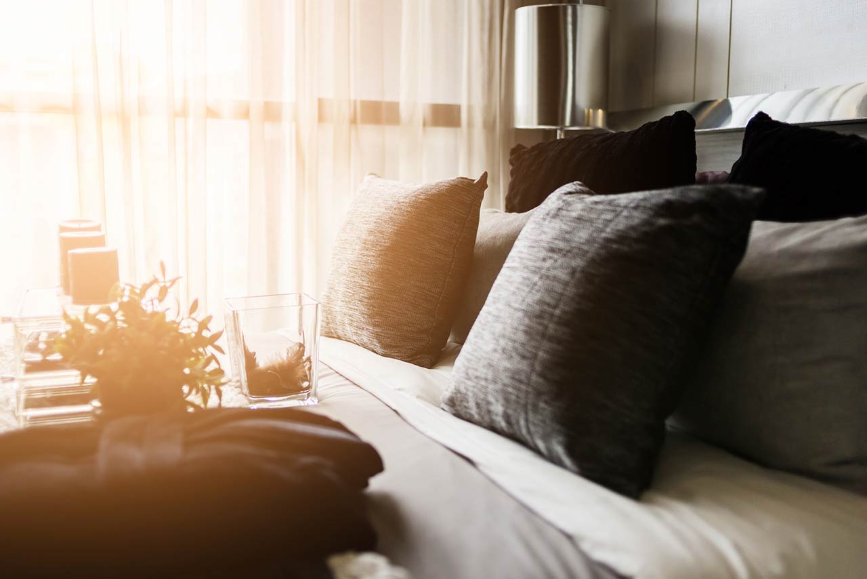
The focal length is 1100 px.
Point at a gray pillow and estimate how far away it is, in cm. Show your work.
Position in the image: (601, 324)
Edge pixels: (517, 438), (705, 186)
Size in the image = √((705 - 517)² + (438 - 186)²) = 314 px
Physical size ≈ 44.1 cm
Depth = focal length × physical size / size in the image = 1100 × 44.1 / 314 = 154.5 cm
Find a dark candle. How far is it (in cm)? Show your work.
Position in the image: (76, 244)
Edge pixels: (59, 282), (89, 231)
Size in the image = √((89 - 59)² + (282 - 231)²) = 59 px
Physical size ≈ 11.3 cm
Depth = focal length × physical size / size in the image = 1100 × 11.3 / 59 = 210.7 cm
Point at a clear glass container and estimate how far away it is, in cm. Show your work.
Position in the image: (45, 365)
Edge pixels: (33, 289), (55, 423)
Size in the image = √((55 - 33)² + (423 - 289)²) = 136 px
Physical size ≈ 21.8 cm
Depth = focal length × physical size / size in the image = 1100 × 21.8 / 136 = 176.3 cm
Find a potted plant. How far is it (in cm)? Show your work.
Position in the image: (143, 352)
Edge pixels: (65, 331), (223, 374)
Size in the image = √((223 - 65)² + (374 - 331)²) = 164 px
Physical size ≈ 24.6 cm
Depth = focal length × physical size / size in the image = 1100 × 24.6 / 164 = 165.0 cm
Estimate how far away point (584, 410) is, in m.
1.51
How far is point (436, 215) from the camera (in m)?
2.23
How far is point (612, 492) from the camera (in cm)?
149.2
